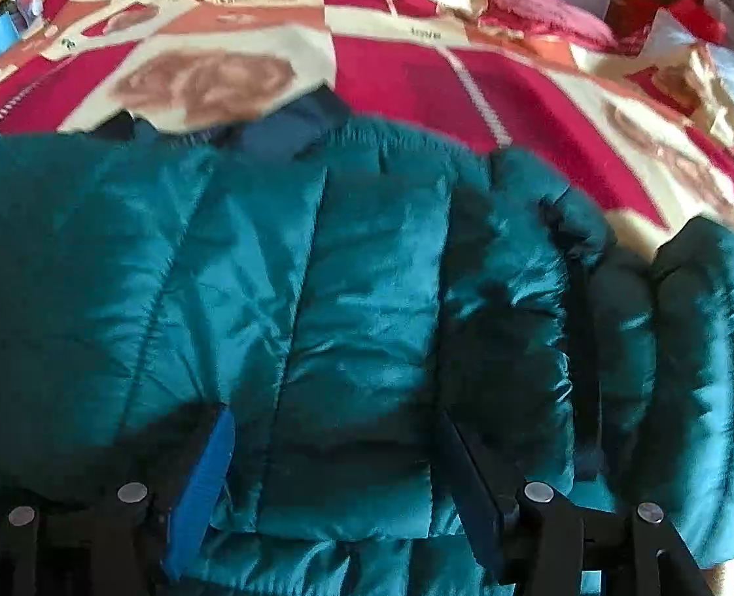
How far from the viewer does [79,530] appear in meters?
0.056

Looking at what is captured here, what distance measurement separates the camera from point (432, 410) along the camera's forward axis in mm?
119

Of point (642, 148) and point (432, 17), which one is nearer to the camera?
point (642, 148)

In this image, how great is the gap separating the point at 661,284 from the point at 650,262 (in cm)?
2.9

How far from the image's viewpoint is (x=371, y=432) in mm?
113

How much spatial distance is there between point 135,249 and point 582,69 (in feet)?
2.636

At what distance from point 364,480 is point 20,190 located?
0.595ft

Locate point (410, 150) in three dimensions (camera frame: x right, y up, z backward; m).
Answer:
(0.024, 0.077, -0.200)

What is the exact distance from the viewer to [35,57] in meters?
0.397

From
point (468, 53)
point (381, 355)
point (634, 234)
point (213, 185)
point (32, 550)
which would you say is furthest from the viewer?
point (468, 53)

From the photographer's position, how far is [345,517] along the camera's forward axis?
10.3 centimetres

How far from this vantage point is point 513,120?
1.050 feet

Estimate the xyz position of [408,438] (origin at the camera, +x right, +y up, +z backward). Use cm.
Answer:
(1.3, -4.1, -11.4)

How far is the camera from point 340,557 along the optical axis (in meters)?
0.100

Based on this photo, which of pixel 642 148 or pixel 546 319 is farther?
pixel 642 148

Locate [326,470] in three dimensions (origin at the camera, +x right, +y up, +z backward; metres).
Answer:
(-0.011, -0.049, -0.107)

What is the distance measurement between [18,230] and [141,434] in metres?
0.101

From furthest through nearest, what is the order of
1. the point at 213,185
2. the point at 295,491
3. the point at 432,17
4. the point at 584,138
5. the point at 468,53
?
the point at 432,17
the point at 468,53
the point at 584,138
the point at 213,185
the point at 295,491

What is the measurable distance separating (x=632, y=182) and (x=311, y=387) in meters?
0.321

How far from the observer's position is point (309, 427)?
11.2 centimetres

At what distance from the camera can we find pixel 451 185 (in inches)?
6.36

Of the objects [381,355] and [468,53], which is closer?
[381,355]
